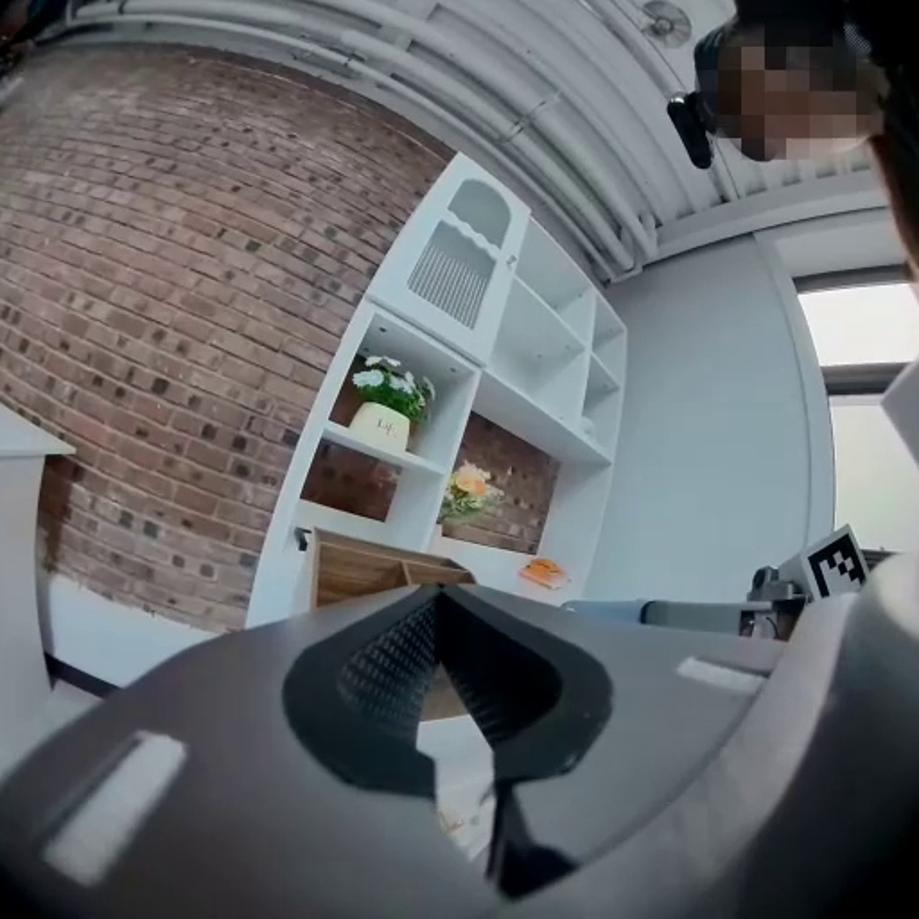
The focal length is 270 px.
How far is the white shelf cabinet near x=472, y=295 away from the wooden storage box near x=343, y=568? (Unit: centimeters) 61.7
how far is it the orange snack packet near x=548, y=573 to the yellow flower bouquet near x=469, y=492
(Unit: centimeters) 54.1
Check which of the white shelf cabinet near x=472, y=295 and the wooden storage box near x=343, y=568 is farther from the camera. white shelf cabinet
